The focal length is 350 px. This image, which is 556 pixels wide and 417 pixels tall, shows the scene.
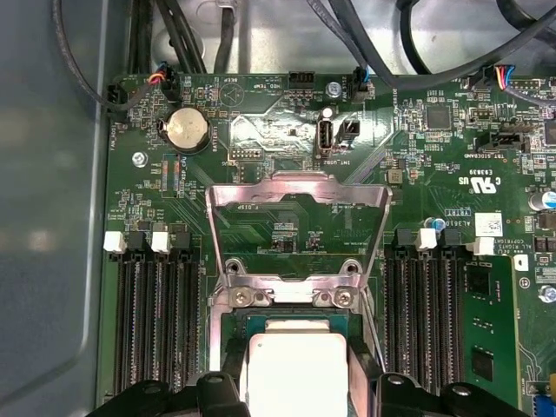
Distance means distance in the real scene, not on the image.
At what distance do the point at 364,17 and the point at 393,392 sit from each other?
0.601 feet

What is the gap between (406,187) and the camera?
166 mm

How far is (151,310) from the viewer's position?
0.158m

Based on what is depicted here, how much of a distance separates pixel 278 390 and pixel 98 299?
9.2 cm

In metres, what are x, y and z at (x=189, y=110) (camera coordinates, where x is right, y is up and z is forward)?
(-0.041, 0.048, 0.163)

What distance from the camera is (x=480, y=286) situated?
143 millimetres

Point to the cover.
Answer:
(300, 184)

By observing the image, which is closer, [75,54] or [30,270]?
[30,270]

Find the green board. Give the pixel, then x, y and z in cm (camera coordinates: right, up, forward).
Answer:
(434, 156), at (7.7, 2.7, 16.7)

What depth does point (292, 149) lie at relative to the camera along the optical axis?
6.60 inches

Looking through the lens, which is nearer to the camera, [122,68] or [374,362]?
[374,362]

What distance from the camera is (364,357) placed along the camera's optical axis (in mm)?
133

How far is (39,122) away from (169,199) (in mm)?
61

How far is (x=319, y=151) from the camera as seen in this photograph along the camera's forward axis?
16.1 centimetres

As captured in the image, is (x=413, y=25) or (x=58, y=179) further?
(x=413, y=25)

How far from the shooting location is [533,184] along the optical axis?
0.165 m

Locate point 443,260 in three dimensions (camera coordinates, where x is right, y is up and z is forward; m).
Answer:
(0.076, -0.022, 0.155)

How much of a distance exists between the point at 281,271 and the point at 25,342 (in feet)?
0.331

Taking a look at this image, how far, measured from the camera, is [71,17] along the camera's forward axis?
0.141m
